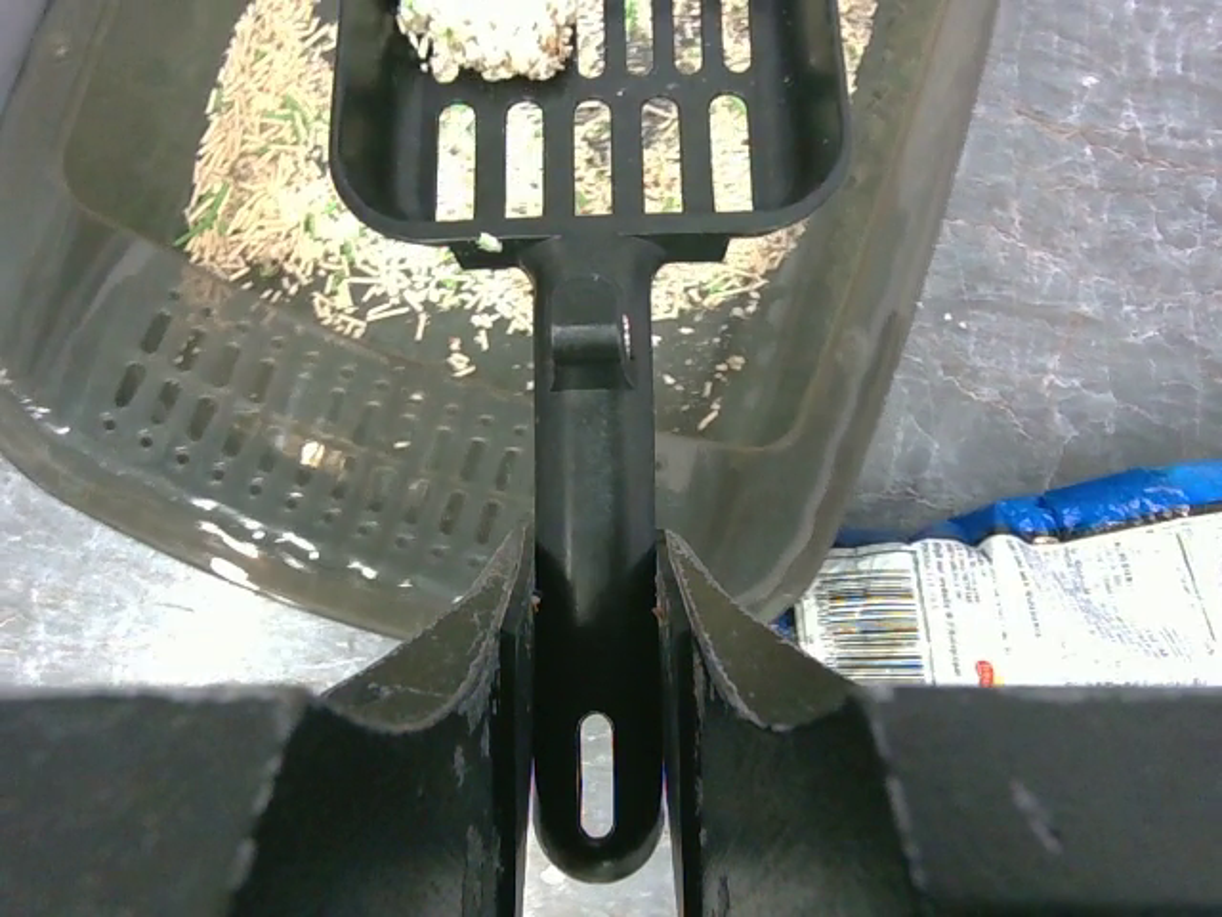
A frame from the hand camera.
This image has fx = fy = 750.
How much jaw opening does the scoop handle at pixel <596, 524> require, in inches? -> Maybe 0.8 in.
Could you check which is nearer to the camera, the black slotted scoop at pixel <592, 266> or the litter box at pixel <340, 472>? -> The black slotted scoop is closer to the camera.
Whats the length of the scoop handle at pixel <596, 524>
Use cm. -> It measures roughly 11.2 cm.
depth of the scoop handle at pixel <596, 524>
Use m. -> 0.130 m or so.
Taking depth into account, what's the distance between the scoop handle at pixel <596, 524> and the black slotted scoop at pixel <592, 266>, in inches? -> ~1.9 in
